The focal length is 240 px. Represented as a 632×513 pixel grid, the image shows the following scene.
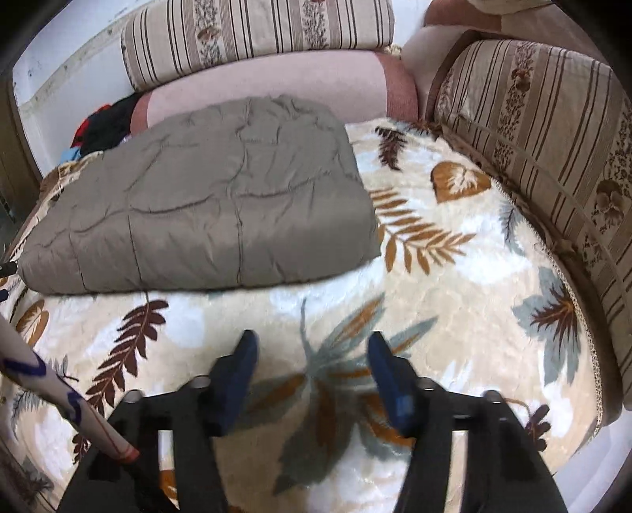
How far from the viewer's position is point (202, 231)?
15.8 cm

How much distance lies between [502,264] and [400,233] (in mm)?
128

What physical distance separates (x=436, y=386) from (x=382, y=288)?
0.14 m

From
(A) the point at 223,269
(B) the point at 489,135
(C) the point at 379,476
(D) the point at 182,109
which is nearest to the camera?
(C) the point at 379,476

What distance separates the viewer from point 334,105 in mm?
481

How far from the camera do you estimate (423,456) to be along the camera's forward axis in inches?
1.73

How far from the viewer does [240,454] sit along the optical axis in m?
0.13

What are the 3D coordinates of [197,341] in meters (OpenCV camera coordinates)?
(-0.097, 0.059, 0.184)

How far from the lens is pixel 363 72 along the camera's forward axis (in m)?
0.44

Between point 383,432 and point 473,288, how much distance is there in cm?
15.3

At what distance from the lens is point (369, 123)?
19.07 inches

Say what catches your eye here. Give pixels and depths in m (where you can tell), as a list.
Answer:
- grey quilted padded garment (213,201): 0.168 m
- leaf-print blanket (454,284): 0.199 m
- pink bolster (276,82): 0.443 m
- white pole (59,399)

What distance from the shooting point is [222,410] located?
2.66 inches

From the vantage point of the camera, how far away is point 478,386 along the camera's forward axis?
5.38 inches

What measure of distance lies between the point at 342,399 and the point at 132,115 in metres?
0.84

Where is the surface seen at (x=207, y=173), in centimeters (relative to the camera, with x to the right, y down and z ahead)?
(-9.2, -8.6, 18.6)

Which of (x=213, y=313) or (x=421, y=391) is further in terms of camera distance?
(x=213, y=313)

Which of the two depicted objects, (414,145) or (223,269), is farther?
(414,145)
